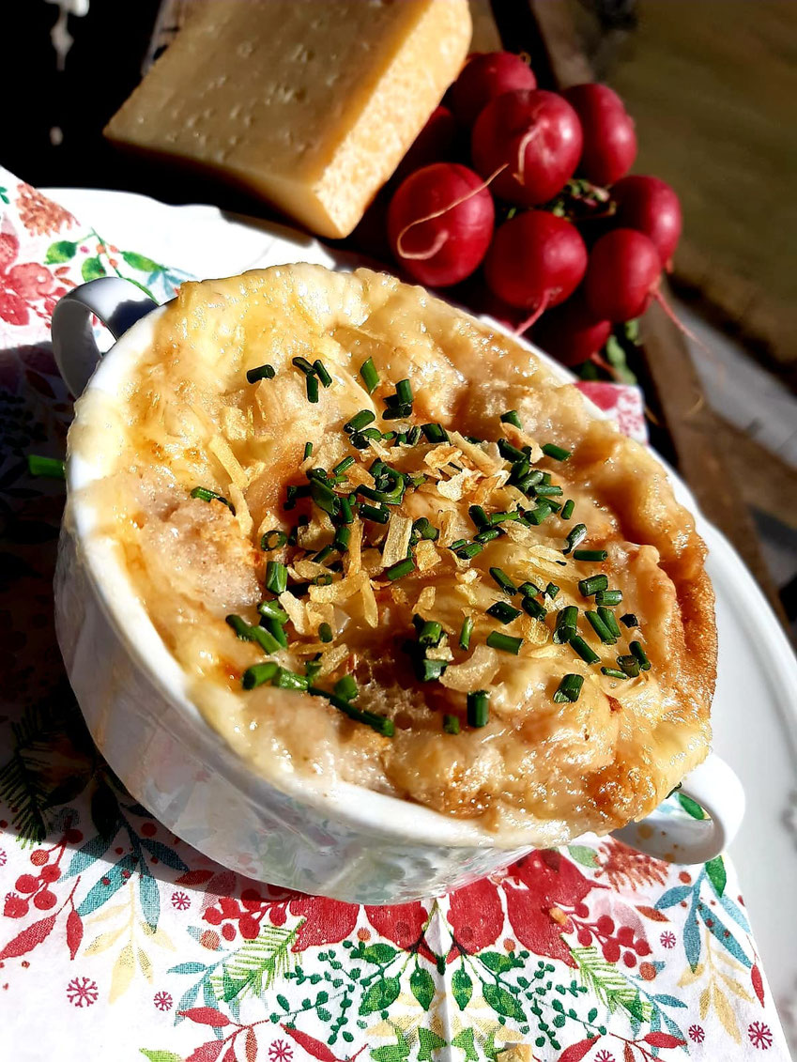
**Question:** Which of the bunch of red radish seen at <538, 205> and the bowl handle seen at <692, 828> is at the front, depth-wise?
**Answer:** bowl handle

**Question:** How far is it from the white ceramic soup bowl seen at <201, 756> over to the melted cheese crust seen at <373, 609> (cm)? Just the number.
**Answer:** 3.5

**Question:** Ranking the red radish seen at <440, 223> and the white ceramic soup bowl seen at <201, 756> by distance from the camera, which comes out farther?
**Answer:** red radish

**Question:** I'd like the distance from the camera to the melted cheese crust seen at <373, 609>. (Unit: cm) Just the number.
**Answer:** 19.7

**Question:** Estimate the camera's range to the point at <450, 651>. (Unit: cm) Just the number.
**Answer:** 19.4

